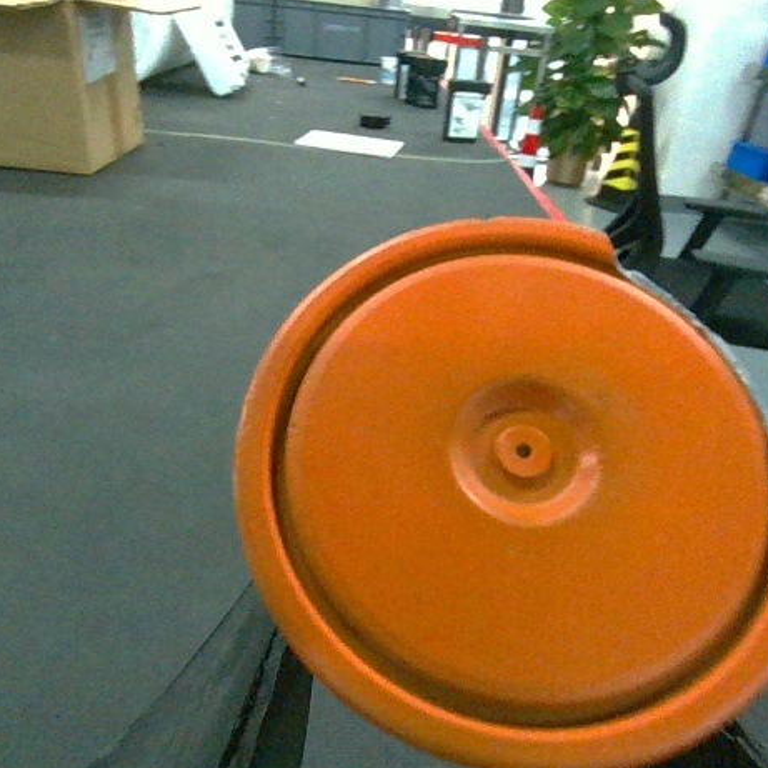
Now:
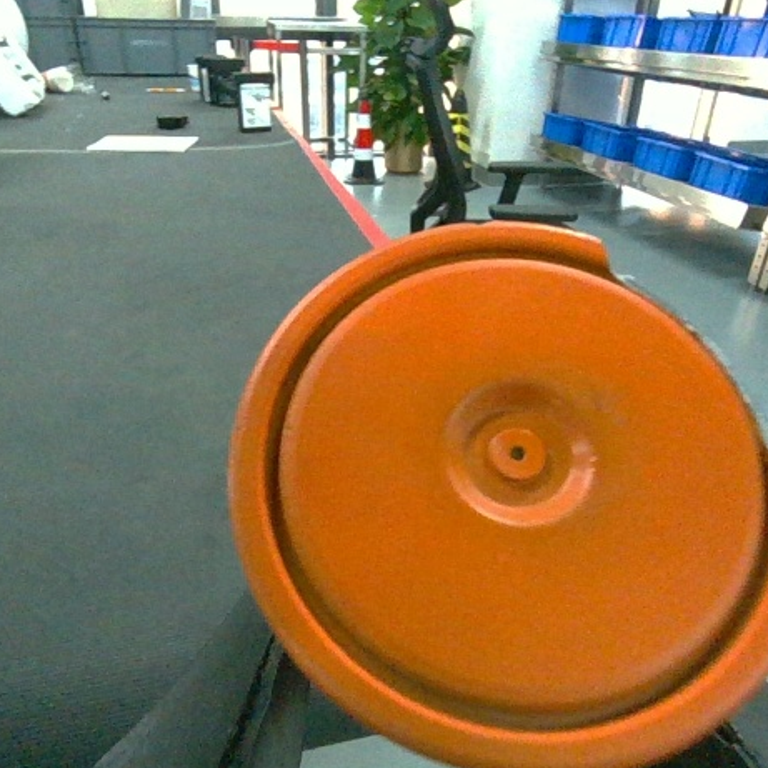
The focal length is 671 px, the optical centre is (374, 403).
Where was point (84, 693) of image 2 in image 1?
out of view
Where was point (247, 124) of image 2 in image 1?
[452, 133]
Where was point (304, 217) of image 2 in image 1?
hidden
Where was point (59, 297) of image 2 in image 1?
hidden
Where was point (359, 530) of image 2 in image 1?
moved
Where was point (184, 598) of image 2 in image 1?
out of view
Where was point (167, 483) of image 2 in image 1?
hidden
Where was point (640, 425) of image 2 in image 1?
moved
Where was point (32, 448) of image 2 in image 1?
hidden
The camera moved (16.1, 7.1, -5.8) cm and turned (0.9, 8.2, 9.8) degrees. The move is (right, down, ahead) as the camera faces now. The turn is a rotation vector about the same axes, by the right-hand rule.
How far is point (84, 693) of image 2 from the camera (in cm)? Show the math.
In image 1: out of view, so can't triangulate
Depth by eye ≈ 33.6 cm
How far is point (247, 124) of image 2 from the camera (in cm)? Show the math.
In image 1: (452, 133)
Lens distortion: small
With the camera's turn undone = (452, 133) rotated by (-0.9, -8.2, -9.8) degrees = (310, 144)
Disparity in x = 310 − 247 = 63 px
Pixels from centre = 310 − 374 = -64 px
Depth = (focal length × move right − pixels from centre × move ahead) ÷ disparity = (671 × 16.1 − (-64) × (-5.8)) ÷ 63 = (10803.1 − 371.2) ÷ 63 = 10431.9 ÷ 63 = 165.6 cm
